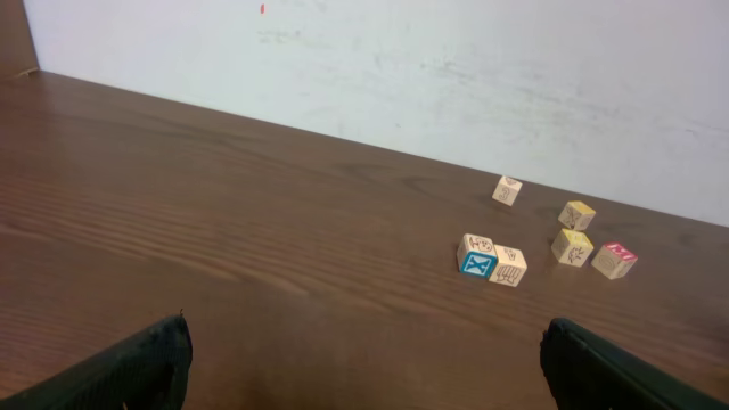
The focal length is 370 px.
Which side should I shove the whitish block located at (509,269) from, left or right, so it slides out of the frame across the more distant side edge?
right
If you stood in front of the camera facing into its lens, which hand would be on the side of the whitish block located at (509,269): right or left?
left
